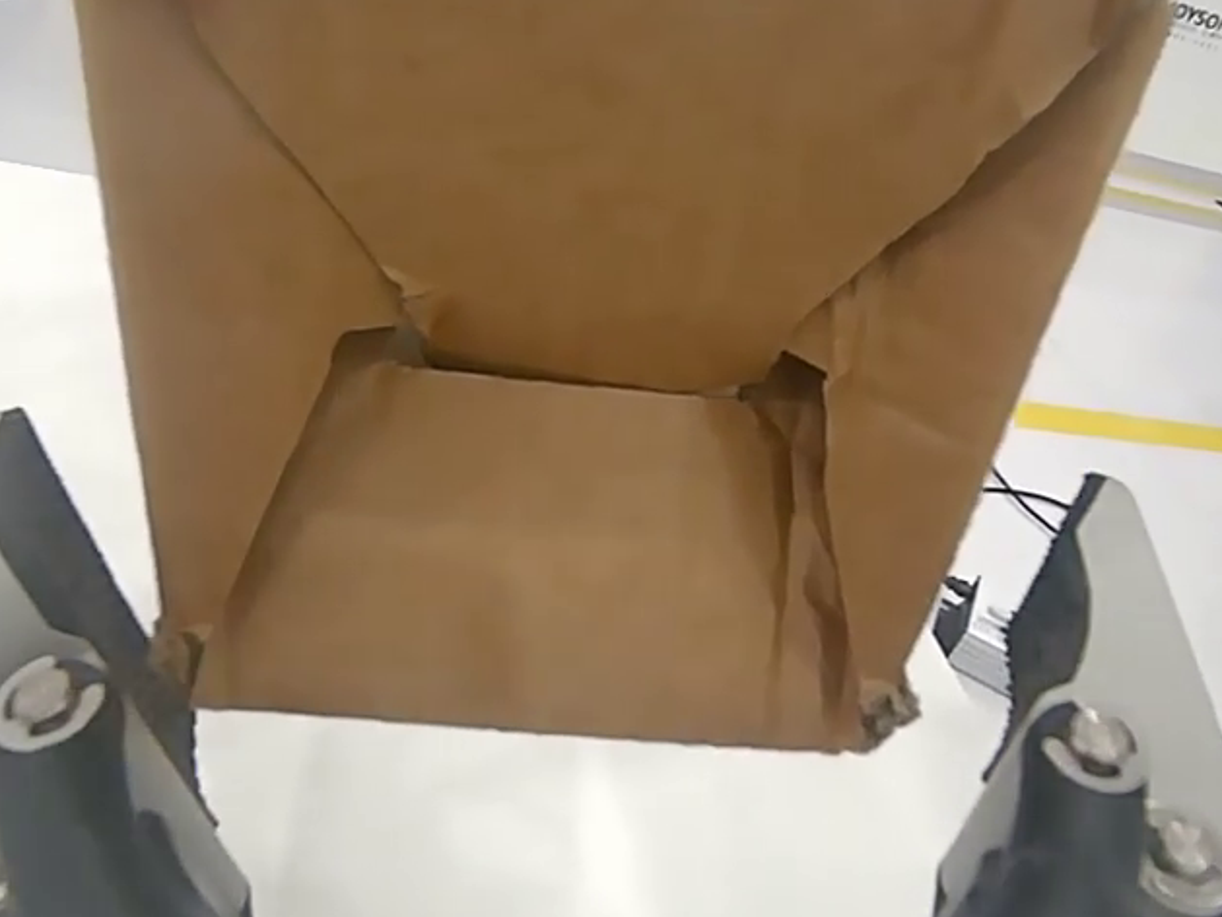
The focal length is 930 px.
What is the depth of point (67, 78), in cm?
204.8
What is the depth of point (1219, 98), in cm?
337.0
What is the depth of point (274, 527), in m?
0.095
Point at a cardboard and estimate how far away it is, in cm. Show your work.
Position in the image: (593, 251)
Opposite edges: (110, 255), (1040, 331)
Size in pixels = √((1040 − 110)² + (331 − 255)²) = 933 px
Physical size ≈ 7.6 cm
Depth = focal length × physical size ÷ size in pixels = 930 × 7.6 ÷ 933 = 7.6 cm
